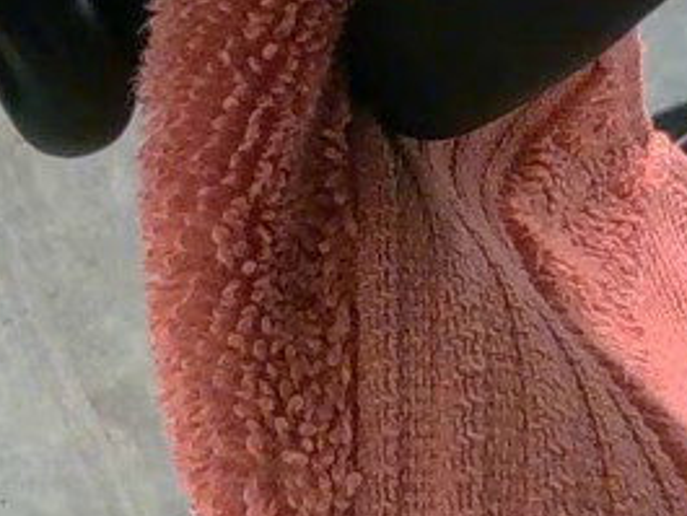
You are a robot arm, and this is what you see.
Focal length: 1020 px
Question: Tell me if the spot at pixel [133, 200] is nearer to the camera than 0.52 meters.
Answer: no

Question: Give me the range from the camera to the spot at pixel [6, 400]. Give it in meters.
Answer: 0.725 meters

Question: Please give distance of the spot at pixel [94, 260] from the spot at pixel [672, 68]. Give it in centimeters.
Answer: 63.1 centimeters

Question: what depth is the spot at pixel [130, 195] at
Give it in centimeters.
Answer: 77.7 centimeters

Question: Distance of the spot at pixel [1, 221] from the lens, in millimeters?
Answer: 724 millimeters

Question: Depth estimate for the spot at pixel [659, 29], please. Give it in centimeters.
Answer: 105.7 centimeters

